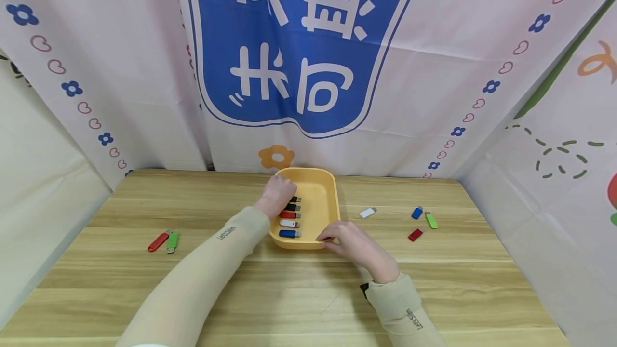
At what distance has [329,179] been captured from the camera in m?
0.637

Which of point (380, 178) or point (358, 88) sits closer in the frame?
point (358, 88)

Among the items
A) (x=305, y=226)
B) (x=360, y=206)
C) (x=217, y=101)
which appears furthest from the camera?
(x=360, y=206)

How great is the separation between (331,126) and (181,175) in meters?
0.450

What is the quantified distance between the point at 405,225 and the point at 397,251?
0.088 metres

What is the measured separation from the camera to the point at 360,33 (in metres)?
0.434

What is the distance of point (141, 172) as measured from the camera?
65.8cm

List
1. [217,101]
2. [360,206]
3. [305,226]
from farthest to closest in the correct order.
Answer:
[360,206]
[305,226]
[217,101]

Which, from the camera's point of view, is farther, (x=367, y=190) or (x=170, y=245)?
(x=367, y=190)

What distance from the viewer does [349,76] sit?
504 millimetres

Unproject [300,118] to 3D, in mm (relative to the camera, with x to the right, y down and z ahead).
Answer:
(-38, -154, 582)

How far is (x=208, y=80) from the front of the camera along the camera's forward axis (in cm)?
47.1

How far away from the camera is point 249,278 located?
0.468 meters

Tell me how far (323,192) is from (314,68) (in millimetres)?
343

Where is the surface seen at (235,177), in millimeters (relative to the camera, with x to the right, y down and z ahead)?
(-234, 12, 672)

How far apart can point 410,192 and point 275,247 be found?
433 millimetres

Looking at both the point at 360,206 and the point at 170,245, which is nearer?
the point at 170,245

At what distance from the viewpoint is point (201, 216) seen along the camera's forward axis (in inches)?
22.39

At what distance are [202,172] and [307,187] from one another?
312 mm

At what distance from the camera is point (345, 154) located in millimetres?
679

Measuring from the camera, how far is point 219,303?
436mm

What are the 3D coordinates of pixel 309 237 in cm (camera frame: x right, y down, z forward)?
(-1.5, 16.6, 54.2)

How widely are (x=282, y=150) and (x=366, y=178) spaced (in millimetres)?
286
